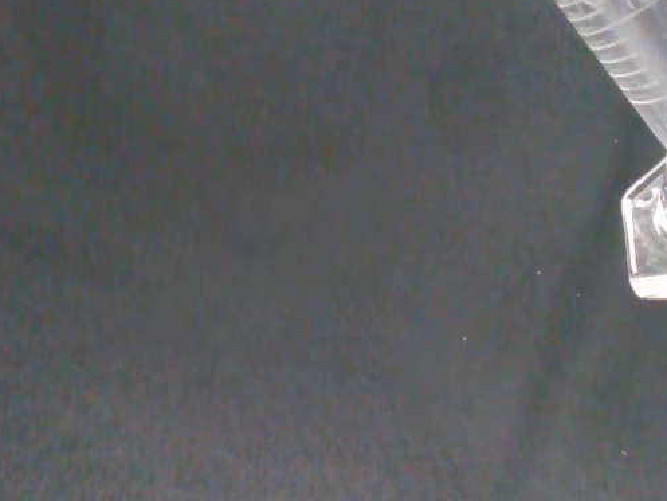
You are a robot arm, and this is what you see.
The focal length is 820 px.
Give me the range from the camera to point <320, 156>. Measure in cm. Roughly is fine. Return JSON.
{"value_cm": 28}
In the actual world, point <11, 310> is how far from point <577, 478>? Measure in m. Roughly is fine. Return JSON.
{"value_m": 0.21}
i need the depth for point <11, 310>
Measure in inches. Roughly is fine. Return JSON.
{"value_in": 10}
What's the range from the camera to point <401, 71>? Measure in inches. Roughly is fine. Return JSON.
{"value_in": 11}
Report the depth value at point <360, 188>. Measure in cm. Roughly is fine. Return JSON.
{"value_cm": 28}
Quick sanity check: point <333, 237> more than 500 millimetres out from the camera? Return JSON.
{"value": false}
